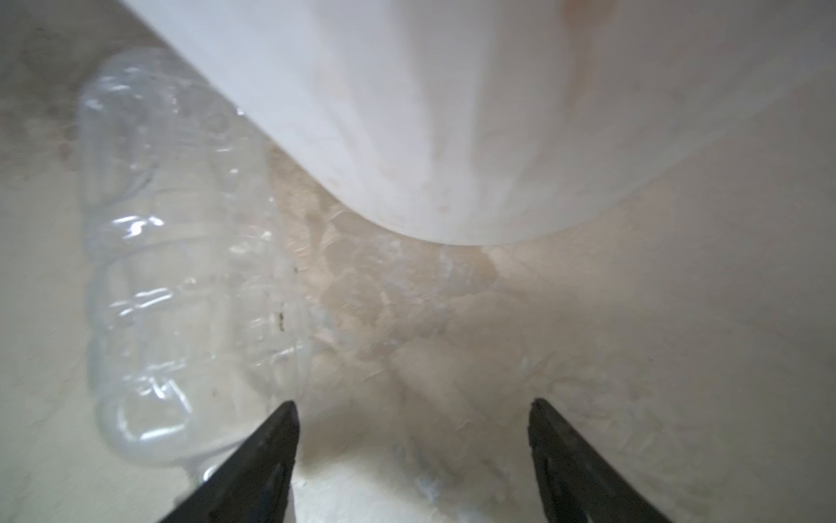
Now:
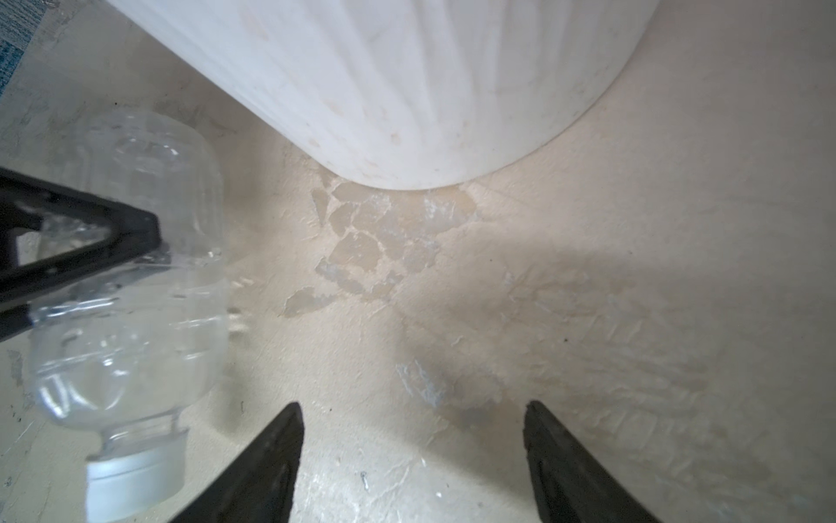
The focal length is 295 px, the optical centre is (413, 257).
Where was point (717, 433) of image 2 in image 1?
out of view
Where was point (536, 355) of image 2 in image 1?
hidden
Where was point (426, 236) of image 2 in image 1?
[438, 297]
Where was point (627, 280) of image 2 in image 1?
[644, 388]
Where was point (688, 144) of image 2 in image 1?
[714, 257]
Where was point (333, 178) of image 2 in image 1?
[334, 204]
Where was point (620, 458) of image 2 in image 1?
out of view
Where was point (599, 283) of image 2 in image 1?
[617, 387]
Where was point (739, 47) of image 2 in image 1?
[768, 170]
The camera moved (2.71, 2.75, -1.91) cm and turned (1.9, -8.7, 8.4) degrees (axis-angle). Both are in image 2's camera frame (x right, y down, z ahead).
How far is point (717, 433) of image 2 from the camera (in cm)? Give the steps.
Match in image 1: out of view, so can't triangulate
Depth ≈ 9.8 cm
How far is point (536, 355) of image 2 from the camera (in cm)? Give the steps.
Match in image 1: hidden, so can't triangulate
Depth ≈ 12.0 cm
